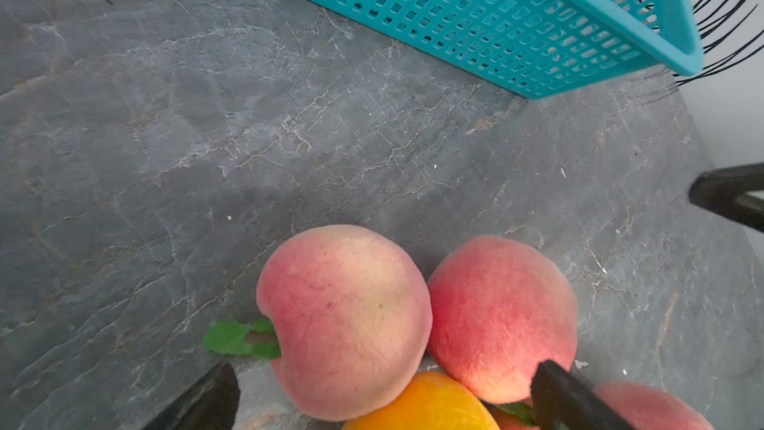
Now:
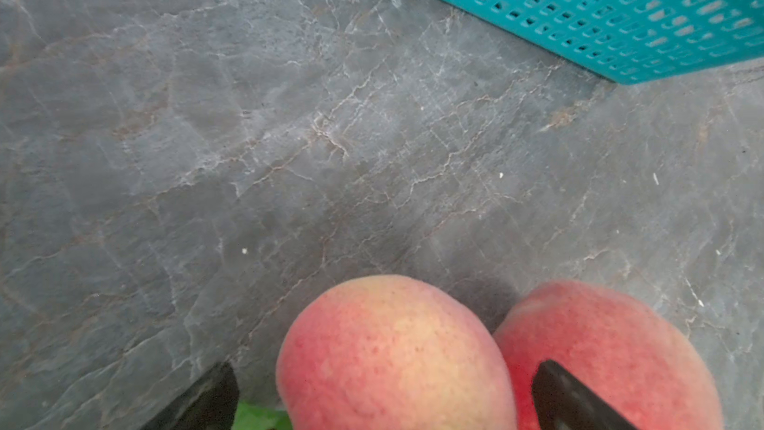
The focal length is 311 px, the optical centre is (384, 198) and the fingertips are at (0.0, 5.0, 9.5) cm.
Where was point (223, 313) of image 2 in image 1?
[212, 264]
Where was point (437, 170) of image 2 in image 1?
[383, 161]
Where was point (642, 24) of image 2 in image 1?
[529, 52]
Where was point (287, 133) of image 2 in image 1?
[262, 130]
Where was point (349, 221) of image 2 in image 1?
[312, 198]
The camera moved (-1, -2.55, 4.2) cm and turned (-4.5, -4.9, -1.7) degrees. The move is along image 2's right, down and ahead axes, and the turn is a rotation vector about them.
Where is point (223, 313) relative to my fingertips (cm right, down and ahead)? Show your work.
Match in image 1: (212, 264)
Lens distortion: small
With the camera's turn undone = (212, 264) rotated by (4.5, 4.9, 1.7) degrees = (246, 232)
Shift in y = 232 - 313 = -81 px
Pixels from centre = 232 - 198 = 34 px
Depth = (focal length * move down - pixels from centre * move ahead) / shift = (311 * (-2.55) - 34 * 4.2) / (-81) = (-793.05 - 142.8) / (-81) = -935.85 / (-81) = 11.6 cm
Right of the camera: about -6.0 cm
Down from the camera: about 4.0 cm
Offset = (right, down, depth) - fingertips = (-6.0, 4.0, 11.6) - (0.0, 5.0, 9.5) = (-6.0, -1.0, 2.1) cm
Between the fingers? no
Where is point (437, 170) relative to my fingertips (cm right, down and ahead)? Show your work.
Match in image 1: (383, 161)
Lens distortion: small
With the camera's turn undone = (383, 161) rotated by (4.5, 4.9, 1.7) degrees = (411, 136)
Shift in y = 136 - 170 = -34 px
Pixels from centre = 136 - 198 = -62 px
Depth = (focal length * move down - pixels from centre * move ahead) / shift = (311 * (-2.55) - (-62) * 4.2) / (-34) = (-793.05 - (-260.4)) / (-34) = -532.65 / (-34) = 15.7 cm
Right of the camera = (x - centre x) * depth / focal length = (437 - 384) * 15.7 / 311 = 2.7 cm
Down from the camera = (y - centre y) * depth / focal length = (170 - 198) * 15.7 / 311 = -1.4 cm
Offset = (right, down, depth) - fingertips = (2.7, -1.4, 15.7) - (0.0, 5.0, 9.5) = (2.7, -6.4, 6.2) cm
Between the fingers? no
